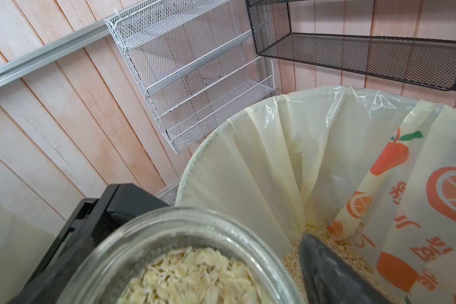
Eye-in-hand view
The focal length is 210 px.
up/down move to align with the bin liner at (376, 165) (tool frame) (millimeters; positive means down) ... 56
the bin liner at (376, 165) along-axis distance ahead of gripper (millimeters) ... 138
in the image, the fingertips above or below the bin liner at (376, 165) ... below
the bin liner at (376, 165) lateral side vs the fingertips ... right
